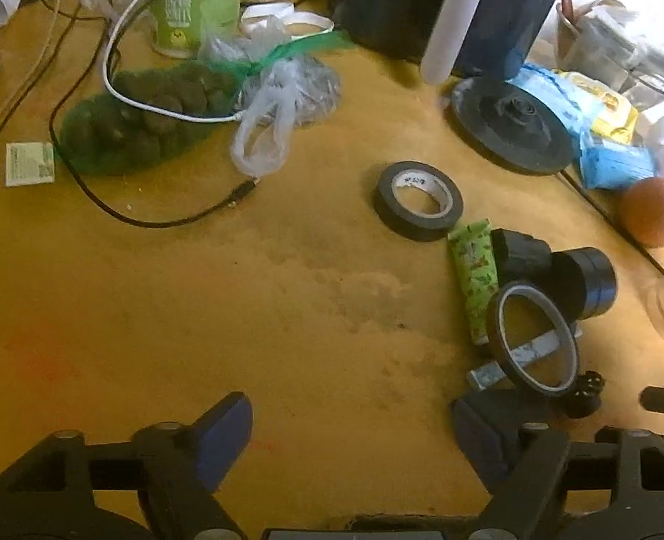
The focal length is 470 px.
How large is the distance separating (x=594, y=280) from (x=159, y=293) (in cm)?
31.1

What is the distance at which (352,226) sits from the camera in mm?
360

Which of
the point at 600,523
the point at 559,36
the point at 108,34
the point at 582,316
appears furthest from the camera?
the point at 559,36

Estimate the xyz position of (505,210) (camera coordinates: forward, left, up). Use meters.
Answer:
(0.409, -0.159, 0.057)

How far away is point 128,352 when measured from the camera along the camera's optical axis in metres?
0.271

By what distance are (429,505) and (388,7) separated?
0.481 m

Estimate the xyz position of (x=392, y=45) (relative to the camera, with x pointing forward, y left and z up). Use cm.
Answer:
(49.6, -6.8, 26.3)

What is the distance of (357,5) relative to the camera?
470 mm

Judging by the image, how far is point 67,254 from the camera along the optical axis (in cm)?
29.7

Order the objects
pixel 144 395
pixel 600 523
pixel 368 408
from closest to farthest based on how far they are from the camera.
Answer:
pixel 600 523 < pixel 144 395 < pixel 368 408

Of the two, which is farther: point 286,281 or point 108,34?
point 108,34

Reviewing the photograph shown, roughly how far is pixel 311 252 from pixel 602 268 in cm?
22.4

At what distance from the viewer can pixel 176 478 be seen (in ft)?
0.244

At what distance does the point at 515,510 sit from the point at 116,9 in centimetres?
61.1

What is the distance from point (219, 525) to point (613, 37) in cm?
63.4

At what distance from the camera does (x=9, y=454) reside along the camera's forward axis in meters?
0.218

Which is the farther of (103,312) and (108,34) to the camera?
(108,34)

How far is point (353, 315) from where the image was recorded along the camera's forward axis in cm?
31.8

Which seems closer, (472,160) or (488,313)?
(488,313)

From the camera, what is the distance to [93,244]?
30.6 centimetres

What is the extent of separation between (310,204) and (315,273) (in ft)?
0.210

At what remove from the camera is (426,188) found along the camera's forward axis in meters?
0.392

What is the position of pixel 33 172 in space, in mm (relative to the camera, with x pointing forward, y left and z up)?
(298, 228, 77)
